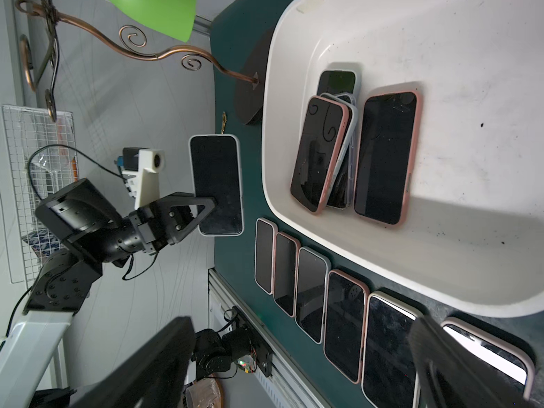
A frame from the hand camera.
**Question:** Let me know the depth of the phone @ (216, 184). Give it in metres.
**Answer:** About 0.360 m

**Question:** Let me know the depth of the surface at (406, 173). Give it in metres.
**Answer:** About 0.263 m

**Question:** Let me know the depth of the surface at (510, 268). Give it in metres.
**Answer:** About 0.180 m

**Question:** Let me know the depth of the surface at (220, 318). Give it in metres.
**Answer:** About 0.793 m

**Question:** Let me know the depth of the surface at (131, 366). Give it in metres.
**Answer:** About 0.077 m

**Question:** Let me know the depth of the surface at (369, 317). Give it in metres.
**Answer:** About 0.315 m

